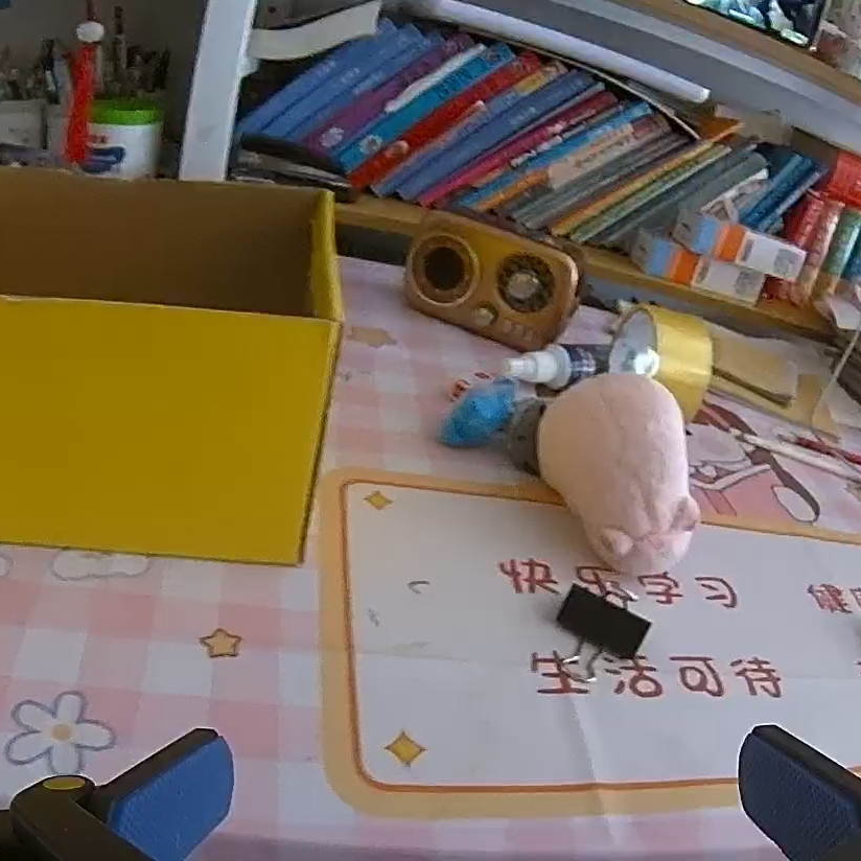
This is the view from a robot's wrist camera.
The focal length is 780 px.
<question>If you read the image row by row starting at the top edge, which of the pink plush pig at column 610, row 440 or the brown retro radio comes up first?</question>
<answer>the brown retro radio</answer>
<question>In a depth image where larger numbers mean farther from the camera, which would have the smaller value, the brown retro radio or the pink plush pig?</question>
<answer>the pink plush pig</answer>
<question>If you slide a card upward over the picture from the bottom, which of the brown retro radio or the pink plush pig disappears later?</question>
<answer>the brown retro radio</answer>
